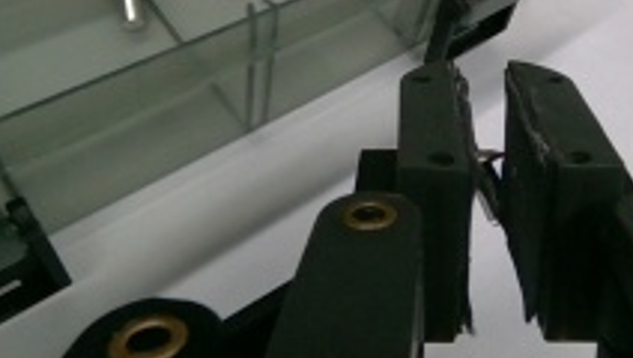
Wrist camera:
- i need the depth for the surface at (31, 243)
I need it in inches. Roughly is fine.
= 5
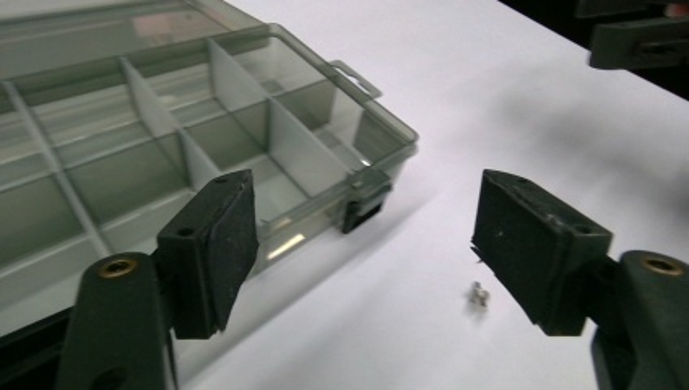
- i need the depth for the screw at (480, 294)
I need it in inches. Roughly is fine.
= 7
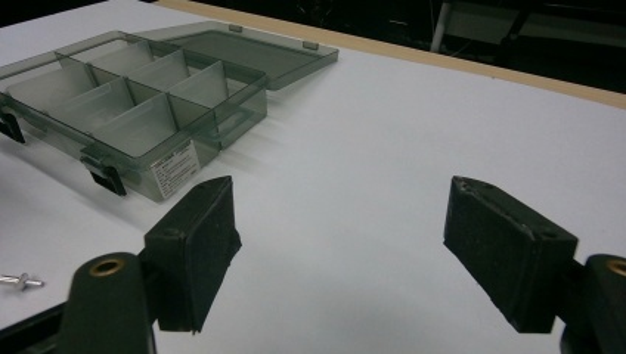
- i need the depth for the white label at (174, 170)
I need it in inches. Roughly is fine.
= 8
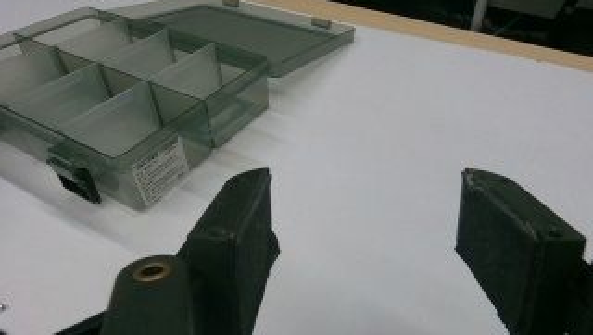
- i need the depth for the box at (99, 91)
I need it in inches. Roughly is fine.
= 12
